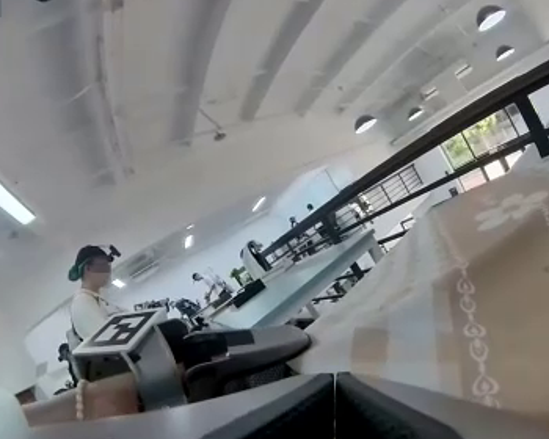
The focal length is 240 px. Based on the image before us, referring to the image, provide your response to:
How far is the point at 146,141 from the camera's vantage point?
3.908 metres

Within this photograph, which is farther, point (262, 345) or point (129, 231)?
point (129, 231)

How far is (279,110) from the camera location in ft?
17.360

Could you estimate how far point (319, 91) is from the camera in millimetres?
5058

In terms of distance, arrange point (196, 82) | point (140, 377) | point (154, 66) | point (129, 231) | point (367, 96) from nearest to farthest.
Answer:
point (140, 377), point (154, 66), point (196, 82), point (129, 231), point (367, 96)

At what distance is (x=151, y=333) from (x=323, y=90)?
227.91 inches

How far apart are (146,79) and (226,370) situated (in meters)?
3.784

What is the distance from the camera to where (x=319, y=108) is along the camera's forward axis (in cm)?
565.4

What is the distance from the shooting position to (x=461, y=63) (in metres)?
4.298

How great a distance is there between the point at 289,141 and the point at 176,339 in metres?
5.539

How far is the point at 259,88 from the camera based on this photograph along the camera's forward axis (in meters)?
4.403

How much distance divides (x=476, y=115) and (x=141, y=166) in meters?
4.697

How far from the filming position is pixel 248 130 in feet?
16.544

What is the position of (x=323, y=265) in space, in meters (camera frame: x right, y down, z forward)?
(0.216, 0.205, 1.032)

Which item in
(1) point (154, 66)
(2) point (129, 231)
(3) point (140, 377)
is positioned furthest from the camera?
(2) point (129, 231)

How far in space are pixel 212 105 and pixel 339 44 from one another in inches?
102.77

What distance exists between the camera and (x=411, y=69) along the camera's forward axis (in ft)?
16.017

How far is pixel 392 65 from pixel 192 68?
4212 mm

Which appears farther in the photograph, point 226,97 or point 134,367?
point 226,97

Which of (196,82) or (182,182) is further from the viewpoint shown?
(182,182)

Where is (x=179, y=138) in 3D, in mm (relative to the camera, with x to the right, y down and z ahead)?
(-1739, -1467, 4369)

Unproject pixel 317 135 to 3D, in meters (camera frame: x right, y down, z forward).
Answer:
(0.978, -2.054, 5.689)

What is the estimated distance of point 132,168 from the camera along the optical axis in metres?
3.971
